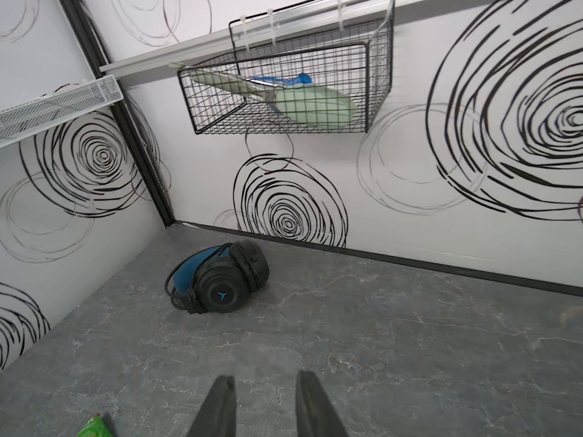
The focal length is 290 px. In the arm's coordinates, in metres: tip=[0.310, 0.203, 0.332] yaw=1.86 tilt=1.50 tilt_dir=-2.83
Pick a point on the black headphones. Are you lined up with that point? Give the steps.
Black headphones: at (219, 279)
Spot straight below the gripper: below the picture
Error right in the picture ≈ -0.131 m
Error up in the picture ≈ 0.336 m
Picture right, in the arm's axes = (cos(yaw), sin(yaw)) = (cos(1.86), sin(1.86)) = (-0.285, 0.958)
Picture up, in the arm's axes = (-sin(yaw), cos(yaw)) = (-0.958, -0.285)
Move = error right * picture right + error up * picture up = -0.131 * (-0.285, 0.958) + 0.336 * (-0.958, -0.285) = (-0.285, -0.221) m
Goal = tip + move = (0.310, 0.203) + (-0.285, -0.221) = (0.025, -0.018) m
Distance to move = sqrt((-0.285)^2 + (-0.221)^2) = 0.361 m
Lined up (within 0.02 m)? 0.361 >= 0.02, so no
